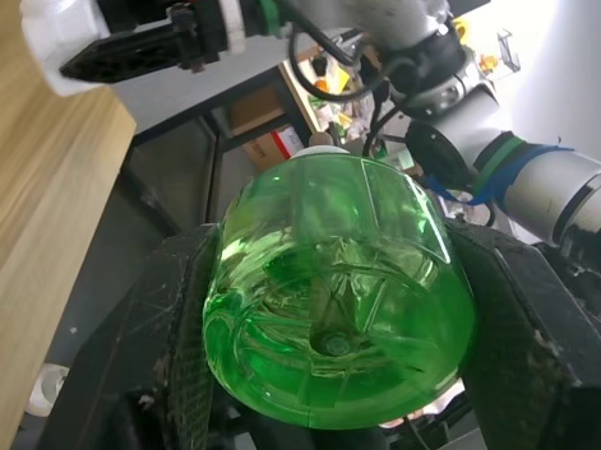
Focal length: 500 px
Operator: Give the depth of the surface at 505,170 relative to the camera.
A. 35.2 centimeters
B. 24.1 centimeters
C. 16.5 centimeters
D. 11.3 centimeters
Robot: A. 35.2 centimeters
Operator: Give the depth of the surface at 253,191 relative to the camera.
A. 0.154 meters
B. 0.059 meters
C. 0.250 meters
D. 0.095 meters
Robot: D. 0.095 meters
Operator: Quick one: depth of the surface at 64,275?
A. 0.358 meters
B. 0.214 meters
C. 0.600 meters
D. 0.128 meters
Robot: A. 0.358 meters
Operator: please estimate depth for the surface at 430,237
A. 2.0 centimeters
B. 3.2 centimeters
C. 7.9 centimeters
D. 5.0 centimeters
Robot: C. 7.9 centimeters
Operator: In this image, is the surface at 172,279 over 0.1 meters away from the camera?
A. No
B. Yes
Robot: A. No
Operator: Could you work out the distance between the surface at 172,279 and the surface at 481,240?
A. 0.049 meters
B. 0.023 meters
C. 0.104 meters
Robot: A. 0.049 meters
